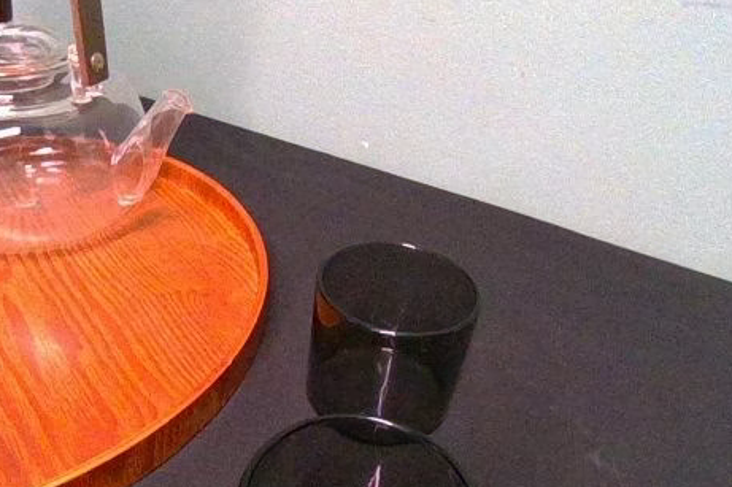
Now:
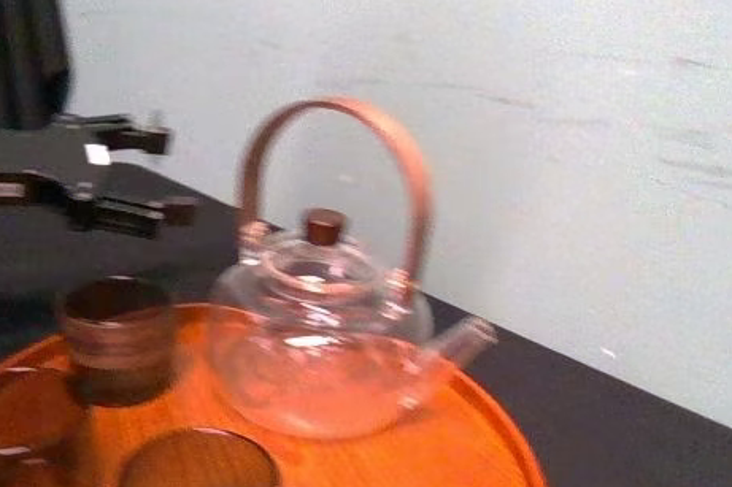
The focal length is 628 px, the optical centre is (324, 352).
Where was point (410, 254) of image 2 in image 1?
[78, 18]
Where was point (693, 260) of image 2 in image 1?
[422, 30]
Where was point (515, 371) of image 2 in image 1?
[269, 173]
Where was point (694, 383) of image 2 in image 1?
[440, 162]
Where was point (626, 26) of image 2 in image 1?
out of view
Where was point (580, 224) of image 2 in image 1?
[316, 5]
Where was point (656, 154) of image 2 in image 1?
out of view
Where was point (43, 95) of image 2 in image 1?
out of view
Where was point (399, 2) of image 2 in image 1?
out of view
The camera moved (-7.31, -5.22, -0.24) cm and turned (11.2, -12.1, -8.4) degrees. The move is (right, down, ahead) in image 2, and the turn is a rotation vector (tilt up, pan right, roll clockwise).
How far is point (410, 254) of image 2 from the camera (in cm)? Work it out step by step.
Match in image 1: (78, 18)
Lens distortion: small
Corrected for the turn = (78, 18) rotated by (-11.2, 12.1, 8.4) degrees = (270, 155)
Disparity in x = 270 - 410 = -140 px
Pixels from centre = 270 - 324 = -54 px
Depth = (focal length * move right - pixels from centre * move ahead) / disparity = (628 * (-7.31) - (-54) * (-0.24)) / (-140) = (-4590.68 - 12.96) / (-140) = -4603.64 / (-140) = 32.9 cm
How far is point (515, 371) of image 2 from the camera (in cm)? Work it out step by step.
Match in image 1: (269, 173)
Lens distortion: small
Corrected for the turn = (269, 173) rotated by (-11.2, 12.1, 8.4) degrees = (419, 303)
Disparity in x = 419 - 515 = -96 px
Pixels from centre = 419 - 324 = 95 px
Depth = (focal length * move right - pixels from centre * move ahead) / disparity = (628 * (-7.31) - 95 * (-0.24)) / (-96) = (-4590.68 - (-22.8)) / (-96) = -4567.88 / (-96) = 47.6 cm
